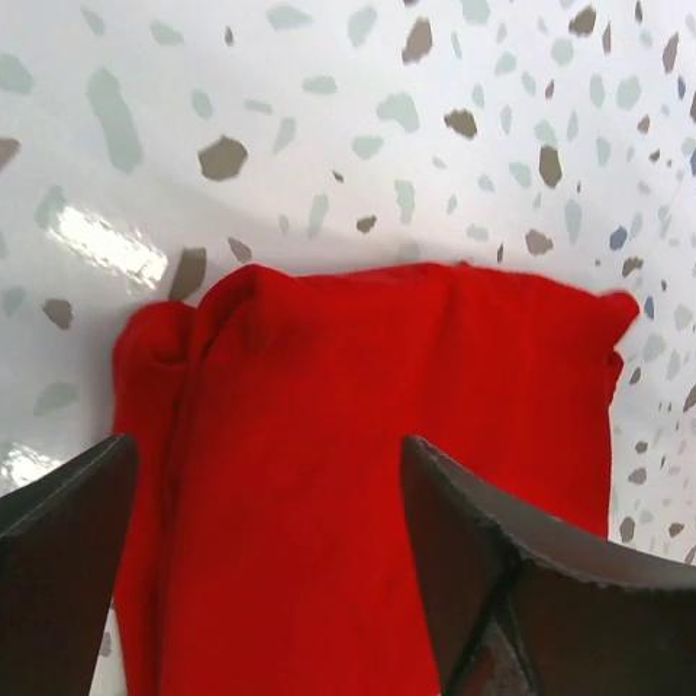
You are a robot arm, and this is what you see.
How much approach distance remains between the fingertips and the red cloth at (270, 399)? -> That'd be 4.7 cm.
